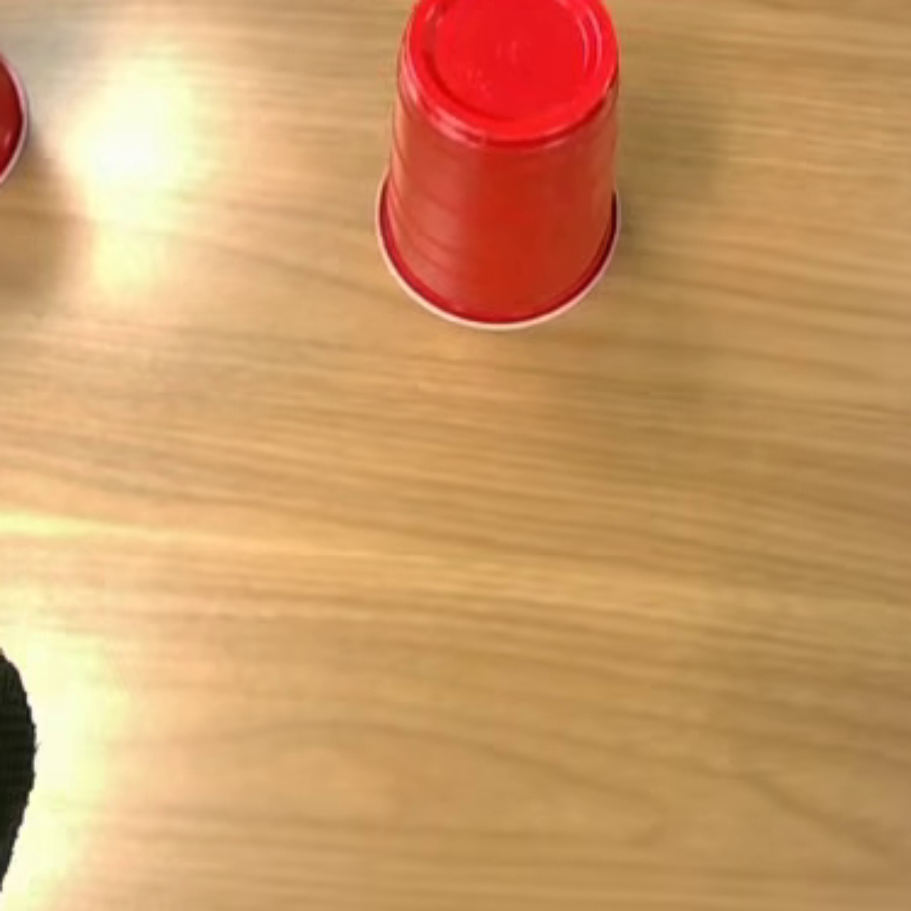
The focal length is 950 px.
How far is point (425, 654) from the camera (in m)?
0.335
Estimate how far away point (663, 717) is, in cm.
33.2
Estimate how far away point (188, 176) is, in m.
0.383
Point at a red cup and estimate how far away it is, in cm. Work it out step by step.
Location: (498, 213)
Edges: (393, 143), (615, 143)
Size in pixels = 615 - 393 = 222 px
Physical size ≈ 7.0 cm
Depth = focal length · physical size / size in pixels = 950 · 7.0 / 222 = 30.0 cm
